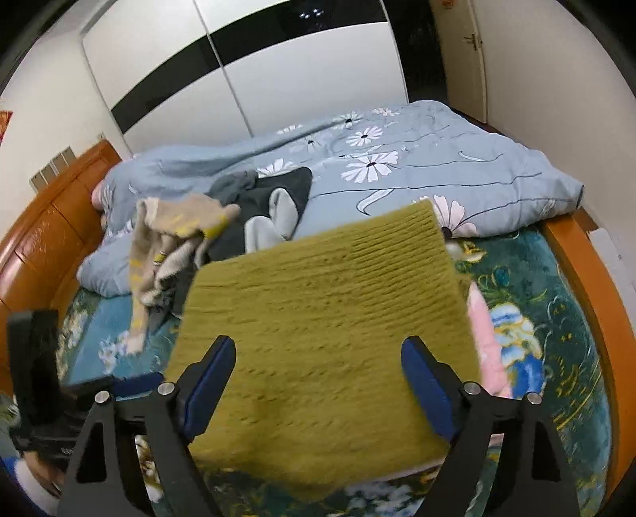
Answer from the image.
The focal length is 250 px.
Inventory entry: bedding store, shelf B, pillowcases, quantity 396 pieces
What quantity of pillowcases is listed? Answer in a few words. 396 pieces
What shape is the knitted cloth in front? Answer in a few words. Roughly rectangular
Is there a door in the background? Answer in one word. Yes
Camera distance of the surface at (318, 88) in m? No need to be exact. 1.13 metres
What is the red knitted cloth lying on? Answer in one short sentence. The knitted cloth is actually mustard green, and it is lying on a bed.
